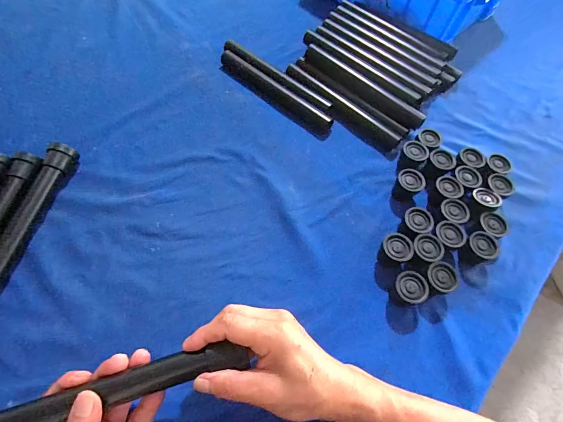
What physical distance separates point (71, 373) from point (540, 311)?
1316 millimetres

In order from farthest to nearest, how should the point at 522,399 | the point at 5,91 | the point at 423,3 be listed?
1. the point at 522,399
2. the point at 423,3
3. the point at 5,91

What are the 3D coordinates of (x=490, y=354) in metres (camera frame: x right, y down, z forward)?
(0.227, 0.156, 0.351)

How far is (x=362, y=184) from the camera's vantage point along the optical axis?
0.449 meters

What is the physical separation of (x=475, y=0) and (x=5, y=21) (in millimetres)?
789

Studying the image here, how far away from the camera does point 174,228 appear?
401 millimetres

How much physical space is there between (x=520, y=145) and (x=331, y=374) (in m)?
0.467

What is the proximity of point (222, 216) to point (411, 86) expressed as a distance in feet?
1.141

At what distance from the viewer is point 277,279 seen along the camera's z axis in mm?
381

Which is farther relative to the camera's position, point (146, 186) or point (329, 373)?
point (146, 186)

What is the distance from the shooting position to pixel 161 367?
28.2cm

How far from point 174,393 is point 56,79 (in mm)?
489

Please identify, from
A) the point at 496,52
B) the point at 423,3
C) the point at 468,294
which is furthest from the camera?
the point at 496,52

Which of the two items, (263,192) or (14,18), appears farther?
(14,18)

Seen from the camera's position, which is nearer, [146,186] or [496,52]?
[146,186]

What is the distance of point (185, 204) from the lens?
0.418 meters

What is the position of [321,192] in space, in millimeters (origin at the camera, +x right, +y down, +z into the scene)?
(54, -25, 437)

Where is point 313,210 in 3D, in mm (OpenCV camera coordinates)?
(42, 0, 421)

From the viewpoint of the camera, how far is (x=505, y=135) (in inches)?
20.03

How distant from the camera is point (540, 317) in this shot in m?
1.053

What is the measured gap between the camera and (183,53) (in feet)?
1.804

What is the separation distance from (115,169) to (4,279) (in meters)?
0.174

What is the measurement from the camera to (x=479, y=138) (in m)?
0.502
